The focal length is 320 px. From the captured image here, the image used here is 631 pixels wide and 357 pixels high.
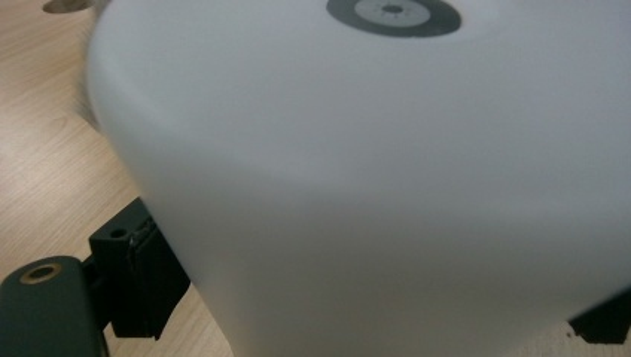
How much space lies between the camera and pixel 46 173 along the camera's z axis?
18.1cm

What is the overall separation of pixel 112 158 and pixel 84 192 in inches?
1.05

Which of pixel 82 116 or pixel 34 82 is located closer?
pixel 82 116

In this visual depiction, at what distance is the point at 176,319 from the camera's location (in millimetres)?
133

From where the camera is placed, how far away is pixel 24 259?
14.7 cm

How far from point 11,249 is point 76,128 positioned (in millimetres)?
87

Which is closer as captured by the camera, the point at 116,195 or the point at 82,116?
the point at 116,195

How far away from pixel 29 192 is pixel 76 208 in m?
0.032

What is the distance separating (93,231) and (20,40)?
243 mm

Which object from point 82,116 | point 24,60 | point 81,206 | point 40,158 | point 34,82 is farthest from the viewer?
point 24,60

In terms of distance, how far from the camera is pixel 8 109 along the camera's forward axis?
218 millimetres

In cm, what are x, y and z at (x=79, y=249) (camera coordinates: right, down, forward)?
(-11.1, 3.3, 15.1)

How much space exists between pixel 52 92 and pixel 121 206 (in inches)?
5.26

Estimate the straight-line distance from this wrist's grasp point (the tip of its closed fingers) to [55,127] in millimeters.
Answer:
206

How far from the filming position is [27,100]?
0.225 meters

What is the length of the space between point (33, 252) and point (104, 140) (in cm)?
7.7

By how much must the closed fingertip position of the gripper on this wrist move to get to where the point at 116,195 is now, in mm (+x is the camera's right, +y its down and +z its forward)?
(-116, 2, 59)

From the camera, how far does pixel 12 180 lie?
0.177m

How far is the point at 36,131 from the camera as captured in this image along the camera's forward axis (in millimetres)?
204

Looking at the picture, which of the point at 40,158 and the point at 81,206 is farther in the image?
the point at 40,158

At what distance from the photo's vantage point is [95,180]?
7.04 inches

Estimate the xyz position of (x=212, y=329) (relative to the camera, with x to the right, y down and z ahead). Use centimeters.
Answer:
(-4.2, 6.1, 13.0)

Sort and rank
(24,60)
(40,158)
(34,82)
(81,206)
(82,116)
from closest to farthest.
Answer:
(81,206)
(40,158)
(82,116)
(34,82)
(24,60)

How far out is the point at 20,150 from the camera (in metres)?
0.192

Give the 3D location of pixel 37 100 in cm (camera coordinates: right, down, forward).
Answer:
(-19.5, -5.5, 22.5)
